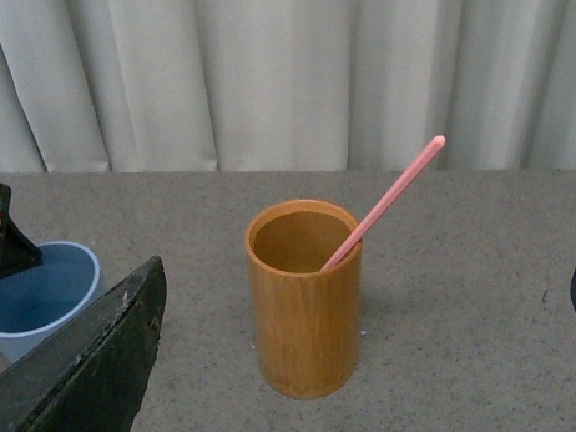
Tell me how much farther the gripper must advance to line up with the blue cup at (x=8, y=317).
About 7.1 inches along the axis.
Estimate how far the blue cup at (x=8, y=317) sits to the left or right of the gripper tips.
9.4 inches left or so.
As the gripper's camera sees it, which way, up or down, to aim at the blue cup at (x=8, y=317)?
Down, toward the blue cup at (x=8, y=317).
